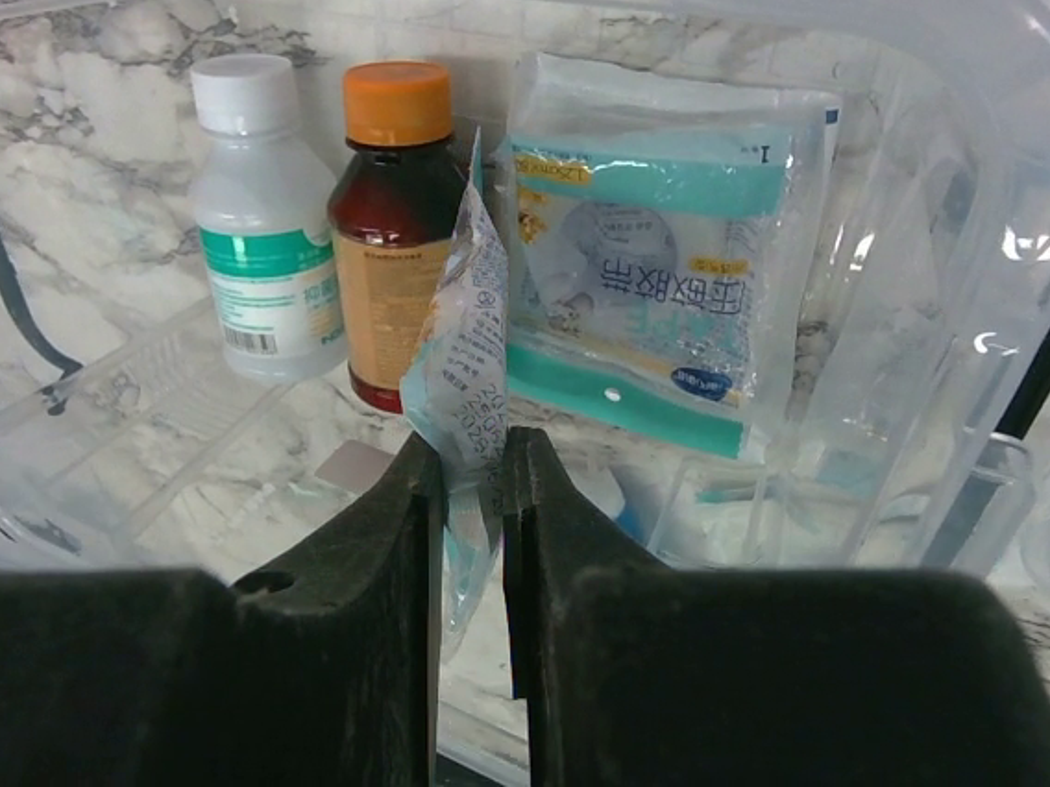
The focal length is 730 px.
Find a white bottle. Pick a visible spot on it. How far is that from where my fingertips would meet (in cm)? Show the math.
Where the fingertips would meet: pixel (480, 436), depth ≈ 14.9 cm
White bottle: pixel (261, 187), depth ≈ 21.1 cm
Forward = object depth − fingertip depth = 21.1 − 14.9 = 6.2 cm
Right of the fingertips ≈ -6.7 cm
Down from the fingertips ≈ -6.5 cm
Distance = √(forward² + right² + down²) = √(6.2² + (-6.7)² + (-6.5)²) = 11.2 cm
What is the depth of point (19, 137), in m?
0.306
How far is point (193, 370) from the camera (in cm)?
33.9
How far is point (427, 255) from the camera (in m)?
0.200
